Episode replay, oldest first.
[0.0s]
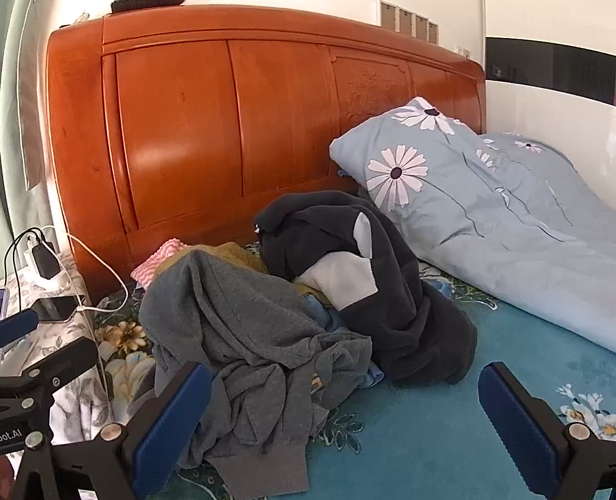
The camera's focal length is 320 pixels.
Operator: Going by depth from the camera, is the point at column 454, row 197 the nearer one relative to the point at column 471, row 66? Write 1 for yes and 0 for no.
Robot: 1
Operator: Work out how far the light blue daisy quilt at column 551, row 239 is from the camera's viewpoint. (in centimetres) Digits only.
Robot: 63.5
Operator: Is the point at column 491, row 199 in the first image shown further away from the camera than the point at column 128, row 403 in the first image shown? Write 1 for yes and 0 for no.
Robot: 1
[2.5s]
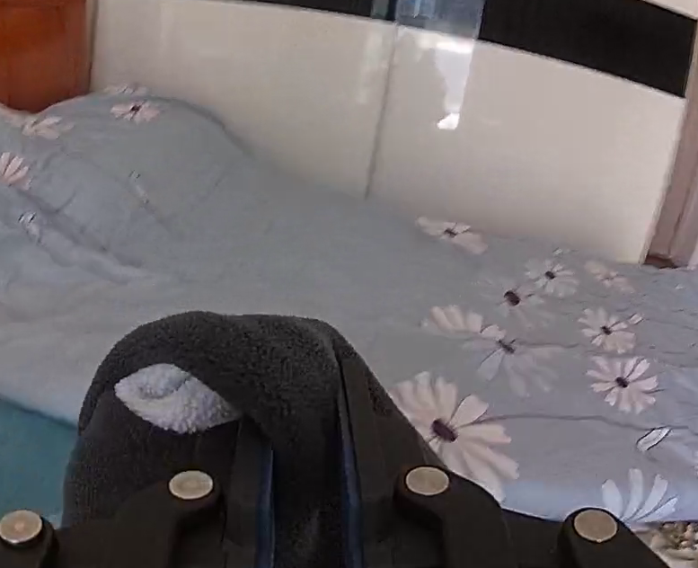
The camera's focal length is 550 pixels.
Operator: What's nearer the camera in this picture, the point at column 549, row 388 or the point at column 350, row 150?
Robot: point at column 549, row 388
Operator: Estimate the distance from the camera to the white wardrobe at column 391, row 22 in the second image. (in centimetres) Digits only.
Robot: 162.9
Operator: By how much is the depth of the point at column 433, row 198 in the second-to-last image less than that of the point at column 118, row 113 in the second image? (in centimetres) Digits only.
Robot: 63.3
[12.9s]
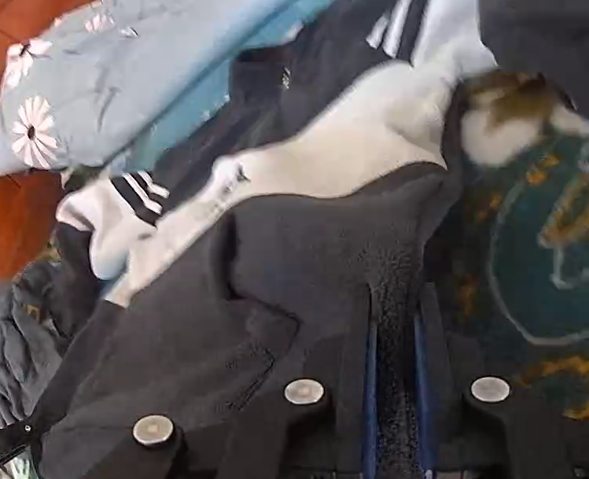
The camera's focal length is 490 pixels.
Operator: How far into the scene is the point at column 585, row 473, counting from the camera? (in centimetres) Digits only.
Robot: 6.2
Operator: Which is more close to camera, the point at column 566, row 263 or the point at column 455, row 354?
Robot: point at column 455, row 354
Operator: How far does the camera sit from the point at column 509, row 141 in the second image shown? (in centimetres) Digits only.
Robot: 174.0
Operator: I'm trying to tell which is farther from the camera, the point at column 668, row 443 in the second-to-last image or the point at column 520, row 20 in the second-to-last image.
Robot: point at column 520, row 20 in the second-to-last image
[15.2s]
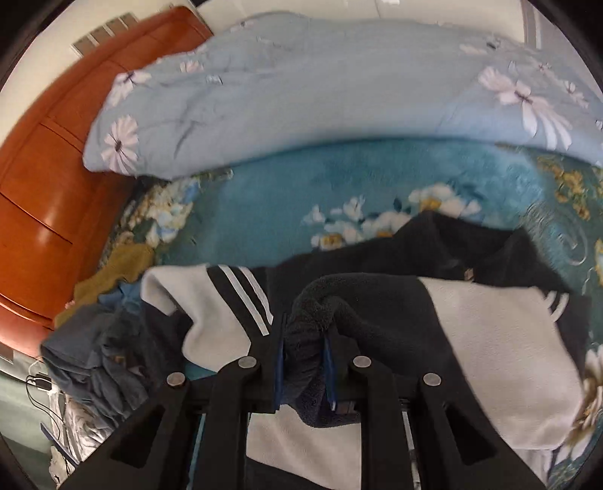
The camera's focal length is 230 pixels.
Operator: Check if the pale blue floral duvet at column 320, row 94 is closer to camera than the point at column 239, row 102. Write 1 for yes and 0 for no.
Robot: 1
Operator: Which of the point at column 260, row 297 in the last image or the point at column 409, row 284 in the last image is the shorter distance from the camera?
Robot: point at column 409, row 284 in the last image
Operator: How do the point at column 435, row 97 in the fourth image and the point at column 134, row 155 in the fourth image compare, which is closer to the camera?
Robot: point at column 435, row 97 in the fourth image
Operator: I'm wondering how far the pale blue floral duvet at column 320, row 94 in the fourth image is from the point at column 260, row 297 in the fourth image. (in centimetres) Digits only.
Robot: 37.5
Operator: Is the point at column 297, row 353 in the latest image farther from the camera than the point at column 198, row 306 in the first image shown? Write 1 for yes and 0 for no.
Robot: 0
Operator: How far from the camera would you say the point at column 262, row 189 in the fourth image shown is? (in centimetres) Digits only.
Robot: 37.1
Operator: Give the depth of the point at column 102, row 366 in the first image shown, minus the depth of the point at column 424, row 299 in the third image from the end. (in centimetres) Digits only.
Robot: -67.4
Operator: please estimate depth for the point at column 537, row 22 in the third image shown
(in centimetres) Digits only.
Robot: 18.5
